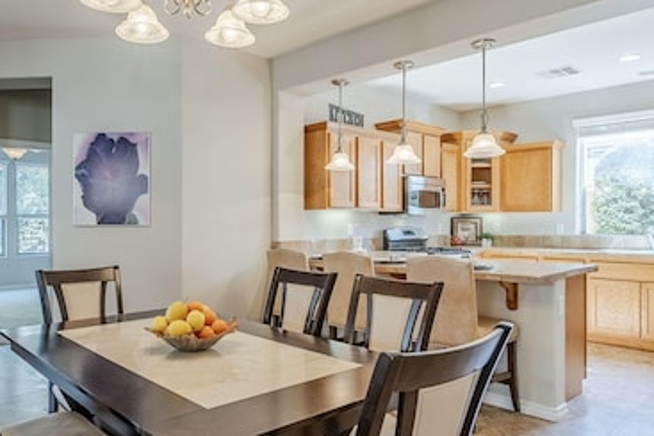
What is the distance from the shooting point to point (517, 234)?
6.93 meters

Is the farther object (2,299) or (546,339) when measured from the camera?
(2,299)

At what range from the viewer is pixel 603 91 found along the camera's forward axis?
6.26 m

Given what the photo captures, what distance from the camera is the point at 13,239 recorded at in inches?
347

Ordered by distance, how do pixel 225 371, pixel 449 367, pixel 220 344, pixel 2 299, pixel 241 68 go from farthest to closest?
pixel 2 299 > pixel 241 68 > pixel 220 344 > pixel 225 371 > pixel 449 367

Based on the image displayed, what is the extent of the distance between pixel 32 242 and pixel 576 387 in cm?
891

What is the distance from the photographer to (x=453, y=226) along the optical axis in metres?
7.13

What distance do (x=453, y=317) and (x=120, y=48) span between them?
10.4 ft

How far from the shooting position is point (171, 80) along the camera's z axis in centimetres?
396

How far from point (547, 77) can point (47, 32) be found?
4782mm

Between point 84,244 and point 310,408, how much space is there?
10.4ft

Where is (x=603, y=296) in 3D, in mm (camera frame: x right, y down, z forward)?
(2686, 776, 5477)

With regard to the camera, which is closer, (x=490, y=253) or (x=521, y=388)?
(x=521, y=388)

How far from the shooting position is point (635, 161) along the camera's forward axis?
6207 millimetres

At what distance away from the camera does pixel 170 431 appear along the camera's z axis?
1217 mm

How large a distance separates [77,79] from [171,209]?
4.22ft

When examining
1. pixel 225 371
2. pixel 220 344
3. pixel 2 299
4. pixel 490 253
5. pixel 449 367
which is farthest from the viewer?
pixel 2 299

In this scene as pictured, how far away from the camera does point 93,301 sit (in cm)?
277

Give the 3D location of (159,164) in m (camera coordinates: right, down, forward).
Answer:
(-1.32, -0.42, 3.95)

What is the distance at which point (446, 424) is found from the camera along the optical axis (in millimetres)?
1221

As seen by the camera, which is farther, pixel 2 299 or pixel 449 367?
pixel 2 299

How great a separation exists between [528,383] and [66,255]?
11.4ft

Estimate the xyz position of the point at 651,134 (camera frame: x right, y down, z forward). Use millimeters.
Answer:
(3487, -912, 6115)
